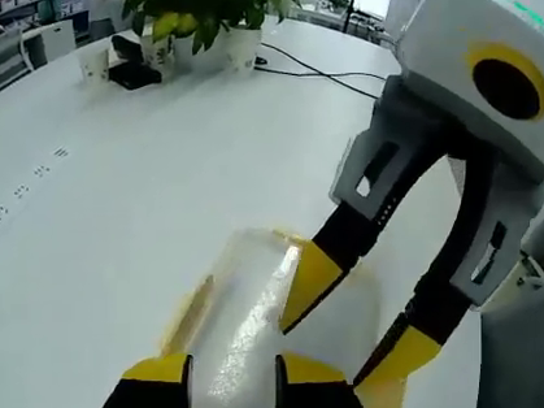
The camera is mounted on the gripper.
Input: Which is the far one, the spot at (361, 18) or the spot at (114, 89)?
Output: spot at (361, 18)
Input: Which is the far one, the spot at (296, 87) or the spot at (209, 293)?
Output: spot at (296, 87)
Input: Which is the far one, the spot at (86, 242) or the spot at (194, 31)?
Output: spot at (194, 31)
